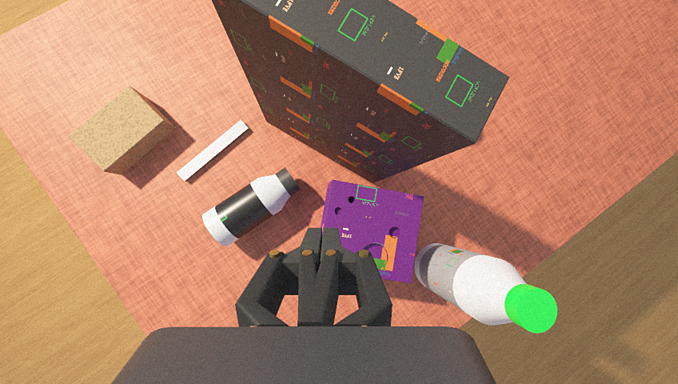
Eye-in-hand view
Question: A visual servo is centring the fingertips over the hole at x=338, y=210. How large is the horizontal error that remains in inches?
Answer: 1.1

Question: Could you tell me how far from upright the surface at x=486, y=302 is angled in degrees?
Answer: 26

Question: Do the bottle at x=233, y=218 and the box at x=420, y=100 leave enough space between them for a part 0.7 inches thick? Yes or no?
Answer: yes

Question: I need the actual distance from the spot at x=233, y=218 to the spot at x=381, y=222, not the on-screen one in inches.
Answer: 5.8

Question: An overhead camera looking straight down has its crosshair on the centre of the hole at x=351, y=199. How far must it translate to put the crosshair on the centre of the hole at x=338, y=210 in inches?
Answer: 0.7

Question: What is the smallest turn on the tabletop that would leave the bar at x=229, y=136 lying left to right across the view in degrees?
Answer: 42

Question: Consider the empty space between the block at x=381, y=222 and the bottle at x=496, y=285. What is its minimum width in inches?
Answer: 1.0

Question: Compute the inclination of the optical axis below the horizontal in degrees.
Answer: 83

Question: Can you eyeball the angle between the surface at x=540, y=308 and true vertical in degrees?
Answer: 90

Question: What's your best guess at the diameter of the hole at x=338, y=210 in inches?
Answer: 0.3

